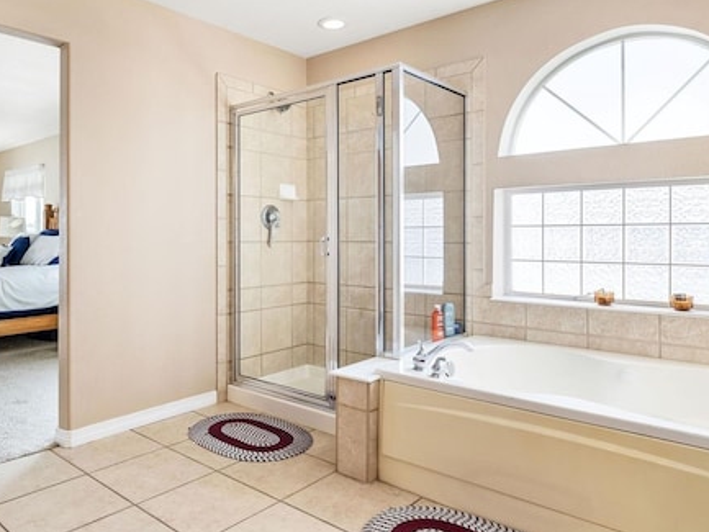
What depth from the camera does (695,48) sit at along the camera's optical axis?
2.72 metres

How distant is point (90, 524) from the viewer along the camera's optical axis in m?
2.03

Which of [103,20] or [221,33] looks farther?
[221,33]

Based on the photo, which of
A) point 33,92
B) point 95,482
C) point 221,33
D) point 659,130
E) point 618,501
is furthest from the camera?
point 33,92

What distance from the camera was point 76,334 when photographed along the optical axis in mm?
2719

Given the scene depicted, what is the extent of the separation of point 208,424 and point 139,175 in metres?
1.55

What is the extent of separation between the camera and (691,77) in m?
2.74

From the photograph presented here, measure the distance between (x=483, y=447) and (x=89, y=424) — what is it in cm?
208

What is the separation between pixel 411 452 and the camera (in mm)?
2393

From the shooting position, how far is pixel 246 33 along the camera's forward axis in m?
3.55

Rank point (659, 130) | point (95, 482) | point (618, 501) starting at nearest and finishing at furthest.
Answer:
point (618, 501)
point (95, 482)
point (659, 130)

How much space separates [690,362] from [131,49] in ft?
11.1

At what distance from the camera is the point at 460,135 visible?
10.7 feet

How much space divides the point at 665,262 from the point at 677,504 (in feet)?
4.75

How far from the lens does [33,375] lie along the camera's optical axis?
161 inches

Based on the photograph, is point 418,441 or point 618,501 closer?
point 618,501

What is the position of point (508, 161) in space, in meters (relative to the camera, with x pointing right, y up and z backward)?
(0.90, 0.63, -3.17)

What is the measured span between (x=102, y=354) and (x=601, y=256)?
2.86 metres

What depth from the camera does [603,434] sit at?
76.5 inches

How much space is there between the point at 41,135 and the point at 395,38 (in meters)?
5.40

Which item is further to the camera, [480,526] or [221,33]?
[221,33]

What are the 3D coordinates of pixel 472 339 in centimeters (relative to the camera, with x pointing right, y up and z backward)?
(67, -42, -315)

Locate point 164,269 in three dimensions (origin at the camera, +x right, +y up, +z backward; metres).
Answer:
(-1.19, -0.02, -3.16)
